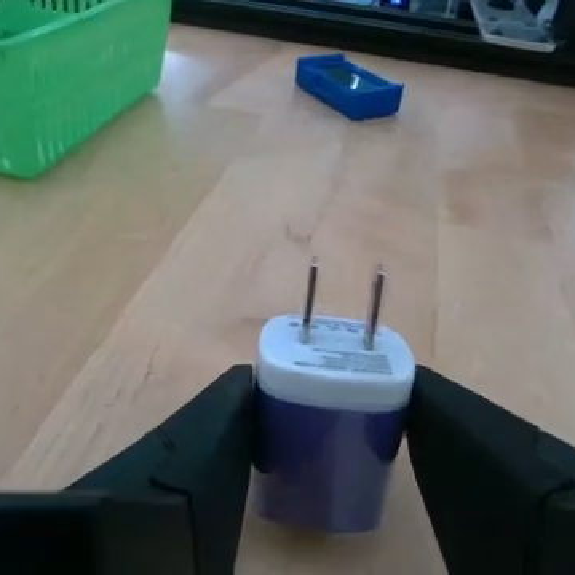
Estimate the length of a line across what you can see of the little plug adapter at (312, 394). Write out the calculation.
Real size ≈ 2.7 cm
Edges: (259, 389), (408, 404)
Size in the image = sqrt((408 - 259)^2 + (404 - 389)^2) = 150 px
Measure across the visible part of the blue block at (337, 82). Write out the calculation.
Real size ≈ 6.6 cm
Edges: (297, 62), (395, 111)
Size in the image = sqrt((395 - 297)^2 + (111 - 62)^2) = 110 px
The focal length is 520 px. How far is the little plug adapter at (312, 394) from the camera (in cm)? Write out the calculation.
Depth = focal length * real size / size in the image = 520 * 2.7 / 150 = 9.4 cm
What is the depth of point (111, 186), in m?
0.21
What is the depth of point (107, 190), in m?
0.21
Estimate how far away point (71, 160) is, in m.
0.22
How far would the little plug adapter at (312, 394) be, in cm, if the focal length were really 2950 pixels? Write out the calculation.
Depth = focal length * real size / size in the image = 2950 * 2.7 / 150 = 53.1 cm
